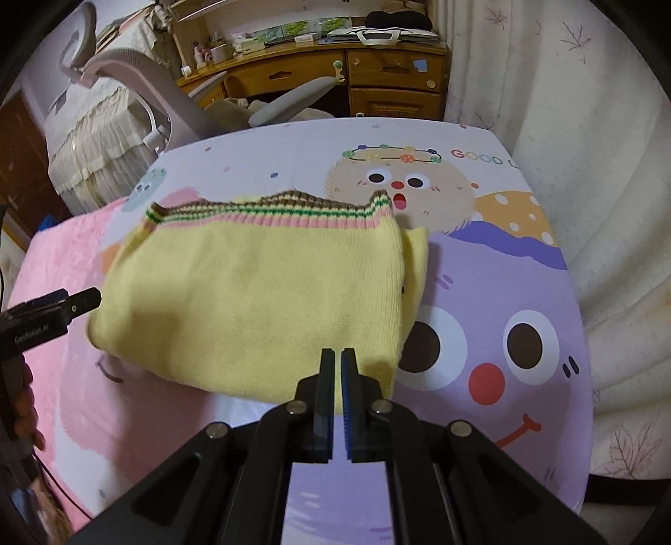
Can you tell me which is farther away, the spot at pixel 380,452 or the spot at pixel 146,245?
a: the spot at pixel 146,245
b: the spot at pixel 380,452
a
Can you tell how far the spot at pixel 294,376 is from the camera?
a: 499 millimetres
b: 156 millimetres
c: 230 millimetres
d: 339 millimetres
b
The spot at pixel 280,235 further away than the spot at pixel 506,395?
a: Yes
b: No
a
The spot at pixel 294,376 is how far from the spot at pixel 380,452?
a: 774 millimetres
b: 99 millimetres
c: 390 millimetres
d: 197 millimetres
b
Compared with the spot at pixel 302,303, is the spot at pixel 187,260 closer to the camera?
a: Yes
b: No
b
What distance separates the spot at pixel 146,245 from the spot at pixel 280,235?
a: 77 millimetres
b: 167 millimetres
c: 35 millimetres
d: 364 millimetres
b
